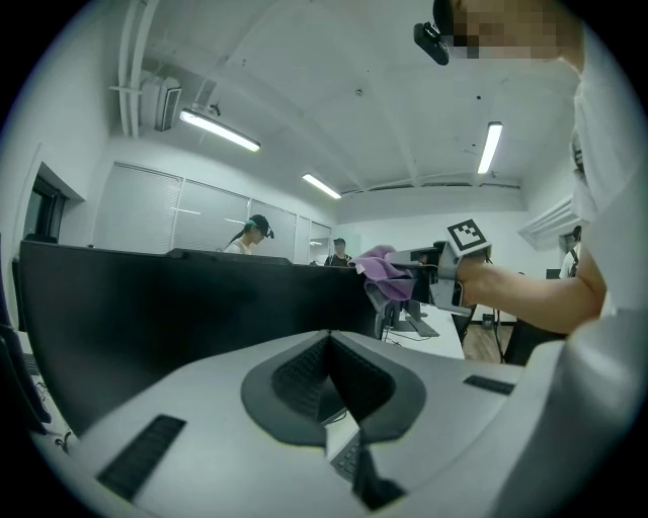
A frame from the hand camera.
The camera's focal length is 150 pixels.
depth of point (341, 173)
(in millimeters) 3787 mm
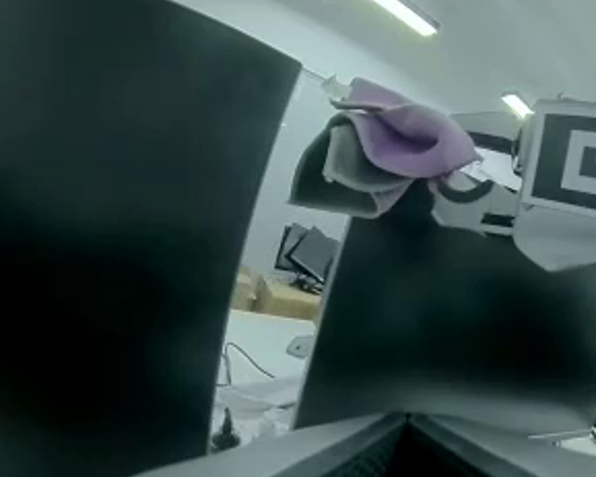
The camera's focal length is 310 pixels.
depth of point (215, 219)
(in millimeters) 199 mm
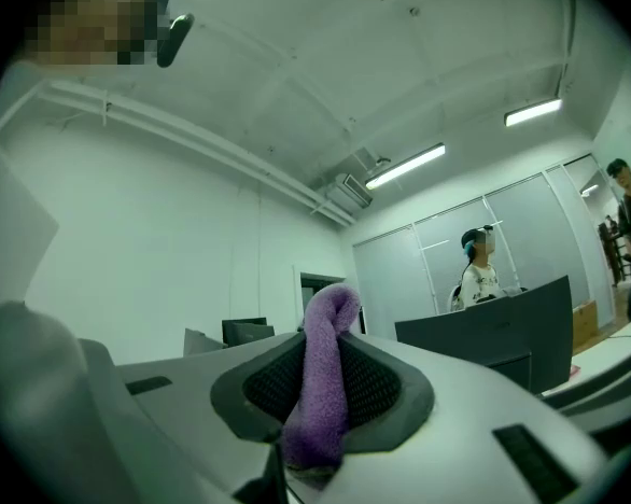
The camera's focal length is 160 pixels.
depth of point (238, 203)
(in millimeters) 1885 mm
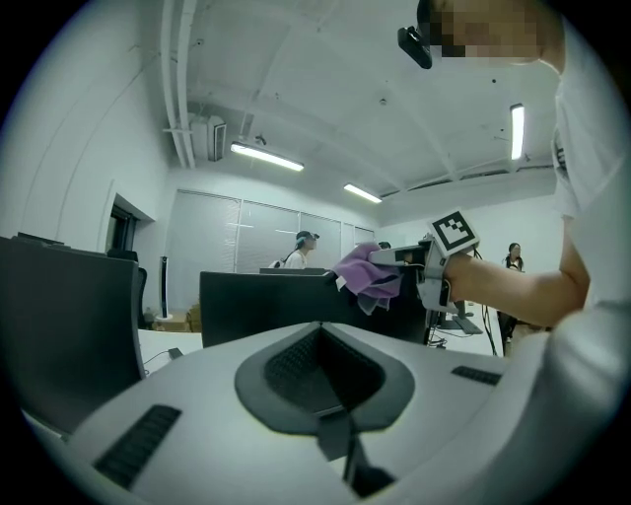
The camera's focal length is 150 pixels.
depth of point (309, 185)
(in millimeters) 3348 mm
